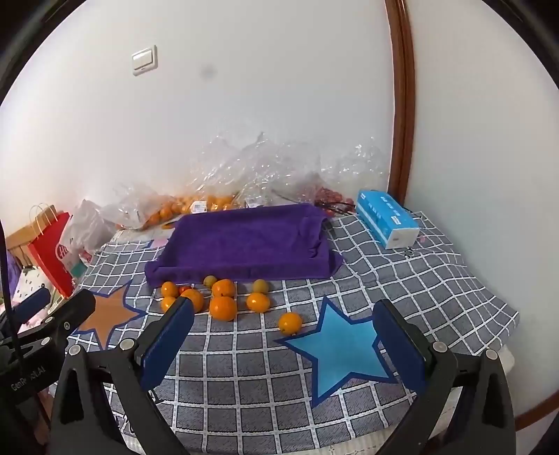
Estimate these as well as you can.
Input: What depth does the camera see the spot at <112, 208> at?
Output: 421 mm
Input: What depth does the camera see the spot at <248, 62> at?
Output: 451 mm
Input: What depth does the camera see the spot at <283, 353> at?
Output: 259 mm
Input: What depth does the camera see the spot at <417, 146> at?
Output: 551 mm
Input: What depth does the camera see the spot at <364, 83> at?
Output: 507 mm
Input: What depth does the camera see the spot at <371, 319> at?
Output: 288 mm
